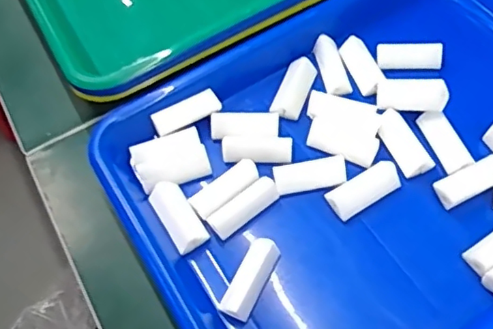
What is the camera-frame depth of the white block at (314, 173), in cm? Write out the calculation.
Edges: (274, 182), (346, 169)
Physical size across the view ≈ 4.7 cm
Size in pixels = √((346 - 274)² + (182 - 169)²) = 73 px
Focal length ≈ 550 px
Distance from the camera = focal length · physical size / size in pixels = 550 · 4.7 / 73 = 35.4 cm
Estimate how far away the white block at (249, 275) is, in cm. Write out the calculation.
Edges: (271, 239), (230, 317)
Physical size across the view ≈ 5.1 cm
Size in pixels = √((271 - 230)² + (317 - 239)²) = 88 px
Distance from the camera = focal length · physical size / size in pixels = 550 · 5.1 / 88 = 31.9 cm
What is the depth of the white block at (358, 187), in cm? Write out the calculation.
Edges: (331, 208), (396, 169)
Physical size across the view ≈ 4.8 cm
Size in pixels = √((396 - 331)² + (208 - 169)²) = 76 px
Distance from the camera = focal length · physical size / size in pixels = 550 · 4.8 / 76 = 34.7 cm
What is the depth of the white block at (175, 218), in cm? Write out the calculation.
Edges: (158, 183), (196, 248)
Physical size across the view ≈ 4.7 cm
Size in pixels = √((196 - 158)² + (248 - 183)²) = 75 px
Distance from the camera = focal length · physical size / size in pixels = 550 · 4.7 / 75 = 34.5 cm
